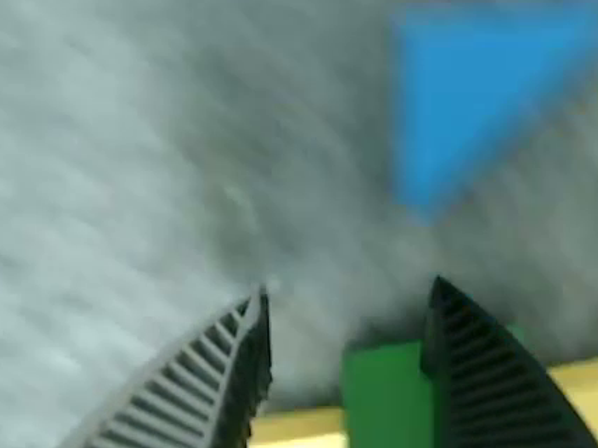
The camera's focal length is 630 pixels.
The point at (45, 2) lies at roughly 4.2 inches from the camera.
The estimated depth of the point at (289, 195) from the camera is 4.5 inches.
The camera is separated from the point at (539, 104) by 4.2 inches.
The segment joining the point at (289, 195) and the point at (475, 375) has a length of 1.7 inches.
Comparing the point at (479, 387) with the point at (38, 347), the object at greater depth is the point at (38, 347).
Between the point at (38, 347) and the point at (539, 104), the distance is 4.1 inches.
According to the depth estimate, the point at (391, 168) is 4.4 inches from the camera.
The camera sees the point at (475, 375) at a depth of 3.9 inches.
